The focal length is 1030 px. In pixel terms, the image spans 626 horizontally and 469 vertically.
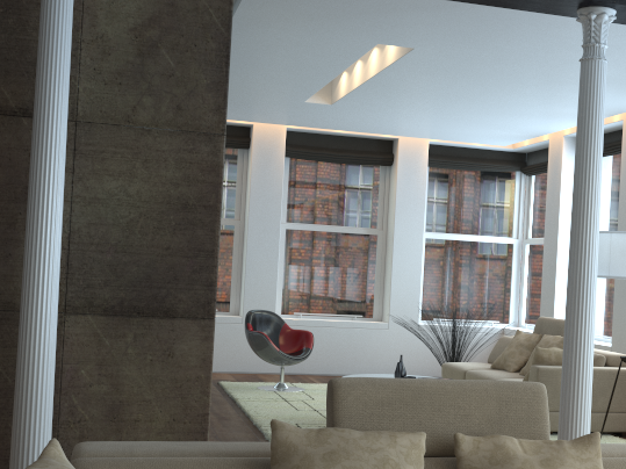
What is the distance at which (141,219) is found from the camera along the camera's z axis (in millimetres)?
5611

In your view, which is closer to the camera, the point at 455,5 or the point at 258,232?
the point at 455,5

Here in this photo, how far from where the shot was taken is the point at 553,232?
1181cm

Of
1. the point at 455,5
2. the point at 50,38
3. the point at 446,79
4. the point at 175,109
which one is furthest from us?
the point at 446,79

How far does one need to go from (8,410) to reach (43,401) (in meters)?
0.36

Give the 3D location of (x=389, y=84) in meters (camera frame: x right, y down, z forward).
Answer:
(0.69, -1.35, 9.27)

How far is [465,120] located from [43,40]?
256 inches

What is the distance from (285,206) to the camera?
13.0 m

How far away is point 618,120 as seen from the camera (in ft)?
34.1

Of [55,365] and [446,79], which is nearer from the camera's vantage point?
[55,365]

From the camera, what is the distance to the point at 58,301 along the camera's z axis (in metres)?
5.52

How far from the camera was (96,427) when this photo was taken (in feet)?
18.2

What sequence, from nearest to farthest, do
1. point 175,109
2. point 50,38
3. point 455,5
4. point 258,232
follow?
point 50,38
point 175,109
point 455,5
point 258,232

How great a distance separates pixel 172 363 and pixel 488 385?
2.50 meters

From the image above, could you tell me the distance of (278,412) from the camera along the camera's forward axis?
912 cm

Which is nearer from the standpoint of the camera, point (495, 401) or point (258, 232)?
point (495, 401)

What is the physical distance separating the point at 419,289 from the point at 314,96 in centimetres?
338

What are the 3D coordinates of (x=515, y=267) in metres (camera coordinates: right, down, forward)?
(2.69, 0.44, 13.53)

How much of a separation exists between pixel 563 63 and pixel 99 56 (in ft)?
12.5

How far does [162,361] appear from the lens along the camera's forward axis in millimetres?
5617

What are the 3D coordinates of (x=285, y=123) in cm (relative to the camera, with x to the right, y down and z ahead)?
(-32, -131, 1230)

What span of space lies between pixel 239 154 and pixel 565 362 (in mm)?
7669

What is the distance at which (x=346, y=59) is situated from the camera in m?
8.34
